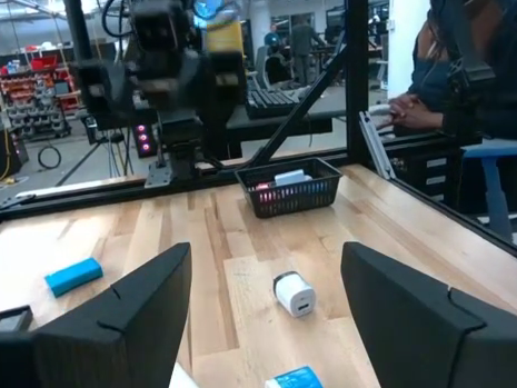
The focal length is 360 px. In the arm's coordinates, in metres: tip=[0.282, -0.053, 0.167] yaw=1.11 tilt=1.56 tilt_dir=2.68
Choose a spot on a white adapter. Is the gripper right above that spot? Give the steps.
White adapter: at (294, 292)
Spot straight below the gripper: below the picture
Gap right in the picture ≈ 0.023 m
Gap up in the picture ≈ 0.194 m
Picture right, in the arm's axes = (cos(yaw), sin(yaw)) = (cos(1.11), sin(1.11)) = (0.445, 0.896)
Picture up, in the arm's axes = (-sin(yaw), cos(yaw)) = (-0.896, 0.445)
Move = gap right × picture right + gap up × picture up = 0.023 × (0.445, 0.896) + 0.194 × (-0.896, 0.445) = (-0.164, 0.107) m
Goal = tip + move = (0.282, -0.053) + (-0.164, 0.107) = (0.118, 0.054) m
Length of the move = √((-0.164)² + 0.107²) = 0.196 m
Lined up (within 0.02 m)? 0.196 ≥ 0.02, so no
